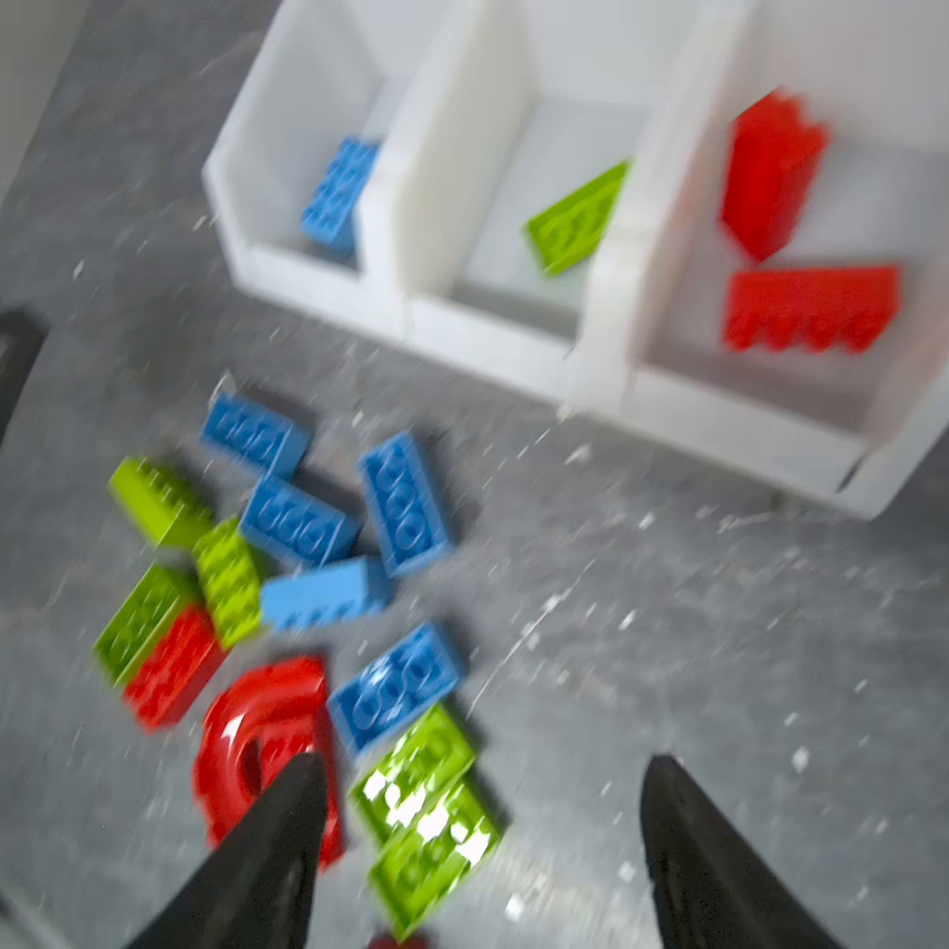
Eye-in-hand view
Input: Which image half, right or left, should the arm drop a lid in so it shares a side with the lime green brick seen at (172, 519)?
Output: Left.
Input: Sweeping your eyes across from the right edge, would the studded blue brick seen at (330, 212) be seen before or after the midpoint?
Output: After.
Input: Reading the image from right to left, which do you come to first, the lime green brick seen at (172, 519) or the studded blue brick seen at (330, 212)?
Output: The studded blue brick.
